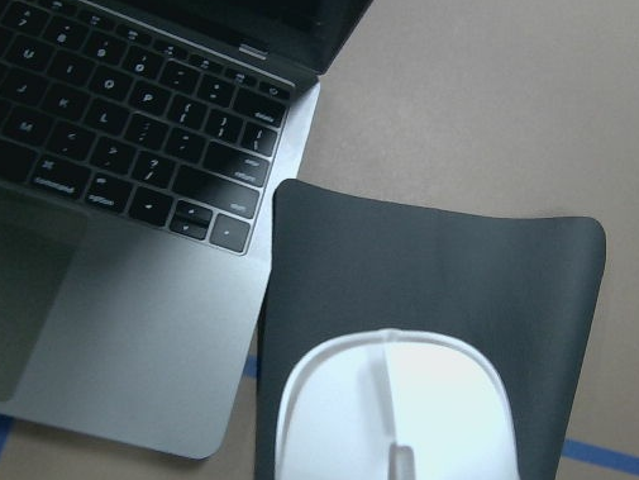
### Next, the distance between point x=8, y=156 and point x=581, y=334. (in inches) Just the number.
12

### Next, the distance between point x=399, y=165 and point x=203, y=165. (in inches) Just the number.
5

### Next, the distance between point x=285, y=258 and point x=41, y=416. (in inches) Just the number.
5

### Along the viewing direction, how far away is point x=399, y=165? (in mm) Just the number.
344

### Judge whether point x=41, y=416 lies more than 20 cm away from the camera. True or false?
True.

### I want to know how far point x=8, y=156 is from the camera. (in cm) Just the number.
27

